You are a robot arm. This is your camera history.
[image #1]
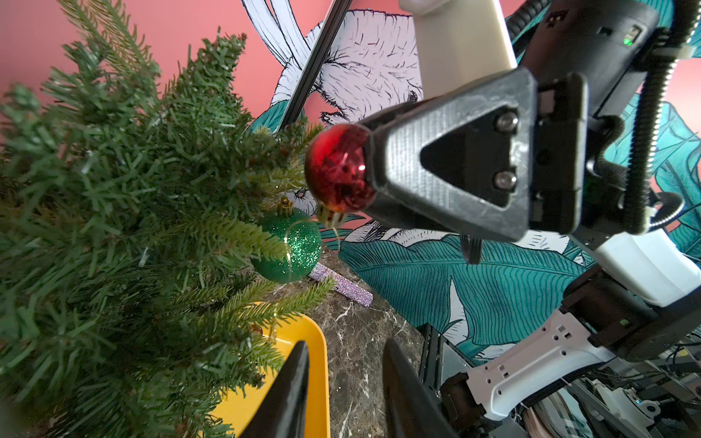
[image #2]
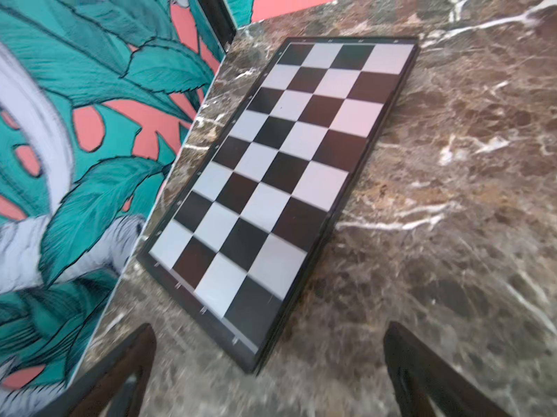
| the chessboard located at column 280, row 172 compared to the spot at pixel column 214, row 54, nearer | the chessboard located at column 280, row 172 |
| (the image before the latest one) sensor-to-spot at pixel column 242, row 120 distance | 7 inches |
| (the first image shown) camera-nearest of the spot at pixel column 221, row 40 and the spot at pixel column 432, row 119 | the spot at pixel column 432, row 119 |
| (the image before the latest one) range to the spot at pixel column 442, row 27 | 5 inches |
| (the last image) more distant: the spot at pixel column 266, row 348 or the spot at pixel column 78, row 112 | the spot at pixel column 78, row 112 |
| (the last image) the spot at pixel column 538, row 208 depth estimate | 6 inches |
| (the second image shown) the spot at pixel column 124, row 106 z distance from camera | 11 inches |
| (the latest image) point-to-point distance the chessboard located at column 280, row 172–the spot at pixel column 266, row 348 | 5 inches |
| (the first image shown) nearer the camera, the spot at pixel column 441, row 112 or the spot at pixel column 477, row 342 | the spot at pixel column 441, row 112 |
